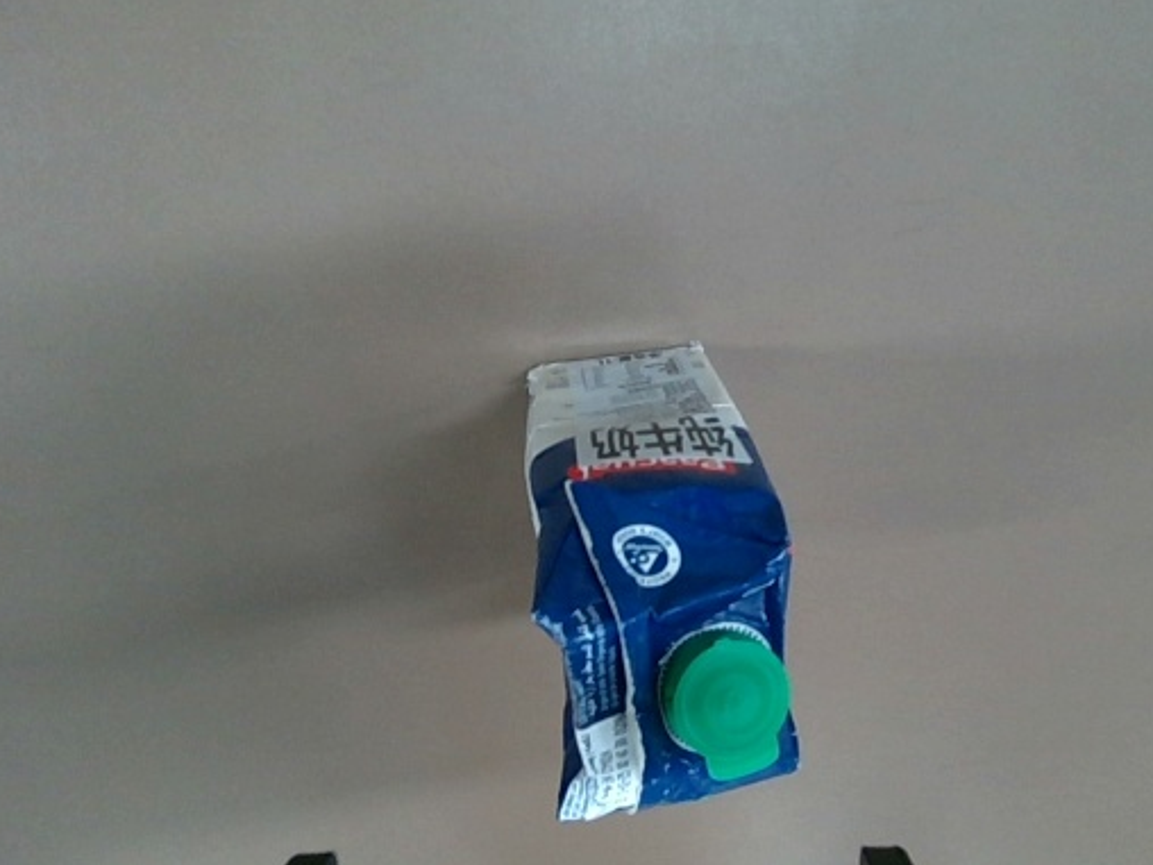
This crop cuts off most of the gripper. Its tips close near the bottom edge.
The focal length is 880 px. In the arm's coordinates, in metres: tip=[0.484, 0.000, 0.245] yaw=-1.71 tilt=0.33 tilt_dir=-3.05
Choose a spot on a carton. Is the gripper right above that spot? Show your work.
Carton: at (654, 586)
Going straight down, the gripper lands at: (594, 703)
Offset right in the image ≈ 0.016 m
Offset up in the image ≈ 0.023 m
Image right, in the arm's axes = (cos(yaw), sin(yaw)) = (cos(-1.71), sin(-1.71)) = (-0.139, -0.990)
Image up, in the arm's axes = (-sin(yaw), cos(yaw)) = (0.990, -0.139)
Move = offset right × image right + offset up × image up = 0.016 × (-0.139, -0.990) + 0.023 × (0.990, -0.139) = (0.021, -0.019) m
Goal = tip + move = (0.484, 0.000) + (0.021, -0.019) = (0.505, -0.019) m
Distance to move = √(0.021² + (-0.019)²) = 0.028 m
Lined up (within 0.02 m)? 0.028 ≥ 0.02, so no
